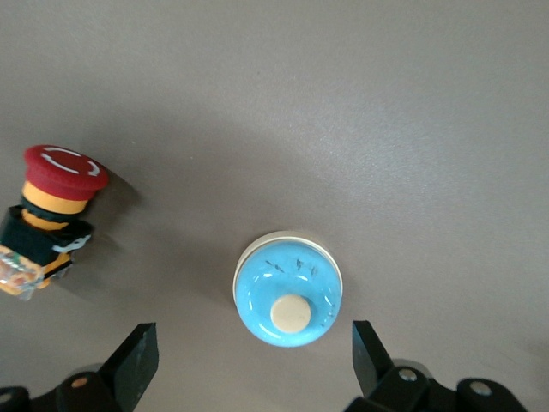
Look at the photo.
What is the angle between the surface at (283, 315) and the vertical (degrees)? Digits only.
82
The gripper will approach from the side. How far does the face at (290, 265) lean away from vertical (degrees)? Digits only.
53
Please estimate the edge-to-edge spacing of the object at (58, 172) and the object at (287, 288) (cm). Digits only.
8.1
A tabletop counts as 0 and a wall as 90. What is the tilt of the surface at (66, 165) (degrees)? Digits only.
82
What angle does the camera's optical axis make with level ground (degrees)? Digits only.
81
